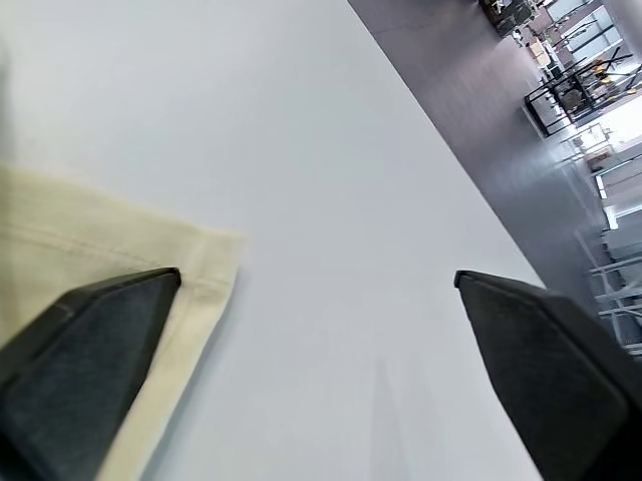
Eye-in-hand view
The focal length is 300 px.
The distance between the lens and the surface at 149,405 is 3.0 inches.
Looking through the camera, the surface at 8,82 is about 3.4 inches away.
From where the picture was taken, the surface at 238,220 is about 4.7 inches away.
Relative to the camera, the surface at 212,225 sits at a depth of 4.4 inches.
